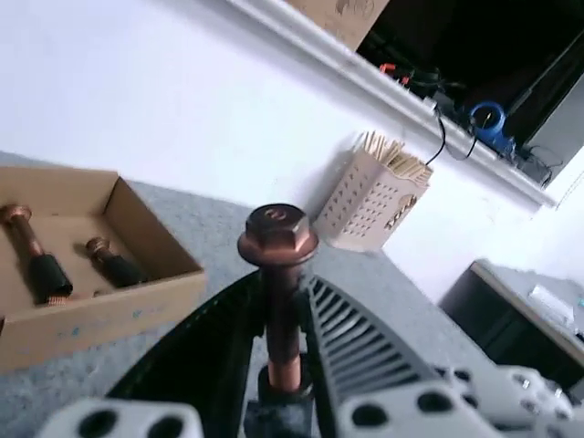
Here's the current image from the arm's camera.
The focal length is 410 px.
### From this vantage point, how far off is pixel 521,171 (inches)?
40.6

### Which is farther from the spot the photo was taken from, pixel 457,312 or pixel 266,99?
pixel 457,312

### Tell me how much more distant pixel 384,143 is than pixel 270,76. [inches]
7.5

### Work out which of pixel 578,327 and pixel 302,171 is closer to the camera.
pixel 302,171

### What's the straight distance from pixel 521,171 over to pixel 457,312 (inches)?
18.9

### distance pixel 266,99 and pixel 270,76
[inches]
1.2

